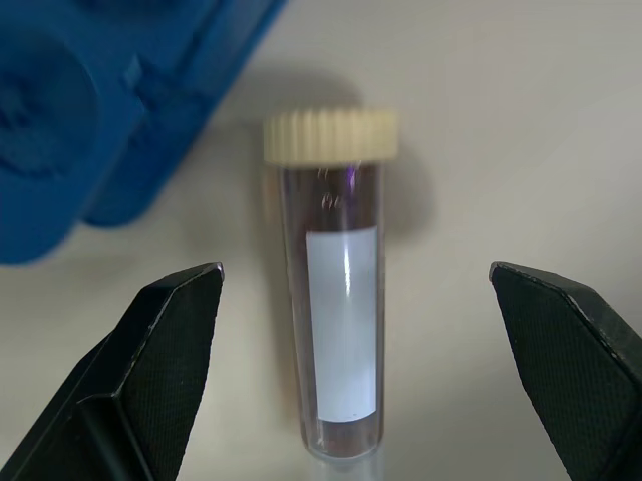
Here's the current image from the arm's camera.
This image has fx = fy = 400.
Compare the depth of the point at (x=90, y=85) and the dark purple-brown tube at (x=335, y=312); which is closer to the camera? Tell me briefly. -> The point at (x=90, y=85), I think.
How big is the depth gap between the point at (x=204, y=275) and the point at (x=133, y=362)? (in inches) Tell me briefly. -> Just about 1.1 inches.
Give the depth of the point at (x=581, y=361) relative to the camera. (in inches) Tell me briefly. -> 2.7 inches from the camera.
